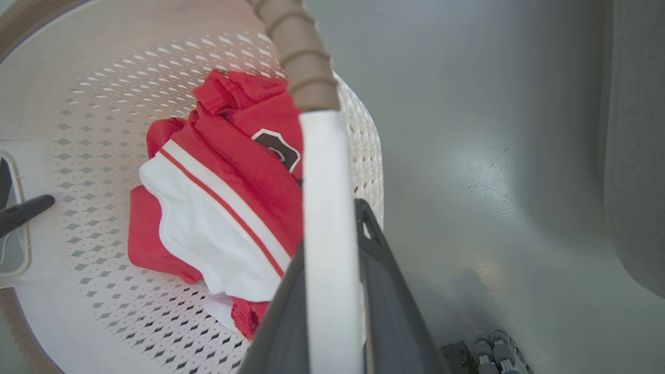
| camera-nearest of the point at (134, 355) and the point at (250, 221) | The point at (250, 221) |
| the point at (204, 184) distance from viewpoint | 14.8 cm |
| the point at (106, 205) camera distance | 21.4 cm |
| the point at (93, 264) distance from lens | 20.1 cm |
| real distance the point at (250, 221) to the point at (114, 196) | 16.6 cm |
